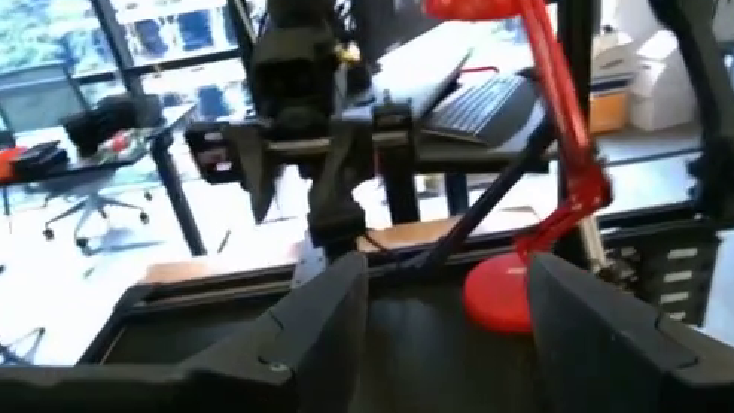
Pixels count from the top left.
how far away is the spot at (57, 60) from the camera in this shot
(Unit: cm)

310.1 cm

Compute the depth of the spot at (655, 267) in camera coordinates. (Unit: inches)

28.7 in

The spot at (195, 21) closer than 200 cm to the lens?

No

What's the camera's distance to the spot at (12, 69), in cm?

300.8 cm

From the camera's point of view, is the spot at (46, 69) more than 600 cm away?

No

